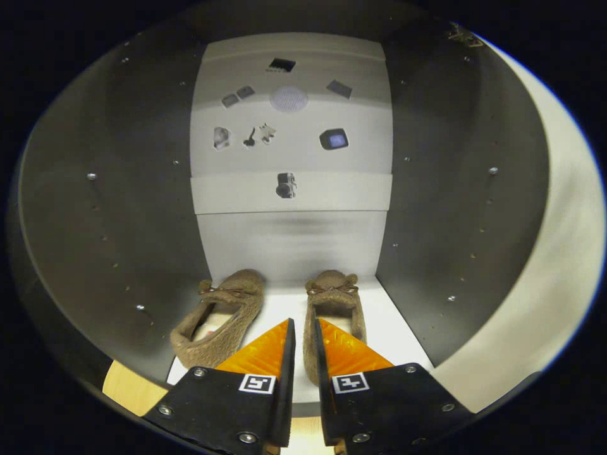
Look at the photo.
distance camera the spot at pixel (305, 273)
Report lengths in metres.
About 0.416 m.
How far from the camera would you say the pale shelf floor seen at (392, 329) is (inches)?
10.8 in, roughly.
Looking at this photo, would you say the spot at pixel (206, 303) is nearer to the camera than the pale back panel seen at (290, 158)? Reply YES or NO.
YES
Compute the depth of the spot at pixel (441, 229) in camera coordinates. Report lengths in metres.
Roughly 0.225 m.
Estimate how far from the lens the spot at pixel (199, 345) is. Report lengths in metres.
Looks like 0.162 m.
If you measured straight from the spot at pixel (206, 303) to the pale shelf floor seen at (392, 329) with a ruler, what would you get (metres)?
Best guess: 0.293 m.
